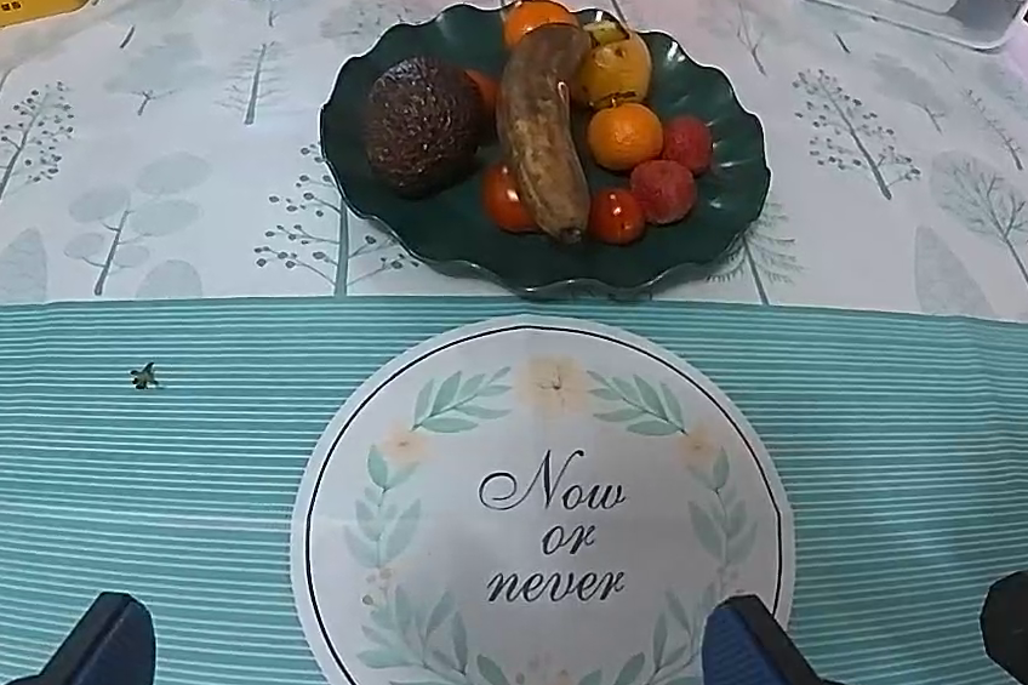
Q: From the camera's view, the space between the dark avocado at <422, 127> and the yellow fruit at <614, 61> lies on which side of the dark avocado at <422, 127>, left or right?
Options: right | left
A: right
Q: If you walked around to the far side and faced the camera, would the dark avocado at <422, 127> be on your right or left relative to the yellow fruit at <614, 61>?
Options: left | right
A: right
